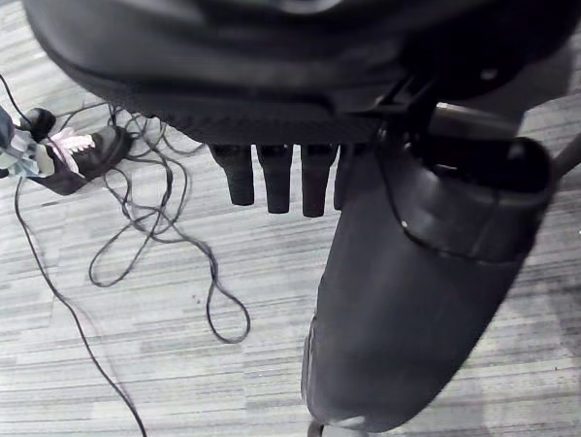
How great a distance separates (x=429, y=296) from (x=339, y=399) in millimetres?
56

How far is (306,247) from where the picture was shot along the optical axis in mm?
606

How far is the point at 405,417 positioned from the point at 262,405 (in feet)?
1.791

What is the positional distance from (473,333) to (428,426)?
0.495 metres

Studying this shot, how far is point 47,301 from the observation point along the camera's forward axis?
75.0 centimetres

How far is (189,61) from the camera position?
1.92 inches

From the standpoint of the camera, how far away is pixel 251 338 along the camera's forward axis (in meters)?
0.585

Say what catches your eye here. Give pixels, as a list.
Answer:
- grey plank floor [131, 374]

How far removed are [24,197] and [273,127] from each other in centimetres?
110.8

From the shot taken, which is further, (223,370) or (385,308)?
(223,370)

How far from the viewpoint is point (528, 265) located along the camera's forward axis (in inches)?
18.06

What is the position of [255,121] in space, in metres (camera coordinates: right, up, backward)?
(-0.008, 0.021, -0.067)

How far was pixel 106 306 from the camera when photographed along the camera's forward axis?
0.700m

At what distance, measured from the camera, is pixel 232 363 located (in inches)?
22.81

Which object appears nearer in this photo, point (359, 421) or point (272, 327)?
point (359, 421)

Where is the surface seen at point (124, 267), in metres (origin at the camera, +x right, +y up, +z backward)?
(-0.392, -0.118, -0.720)

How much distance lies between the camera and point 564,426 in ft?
1.230

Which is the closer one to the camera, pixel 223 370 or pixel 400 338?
pixel 400 338
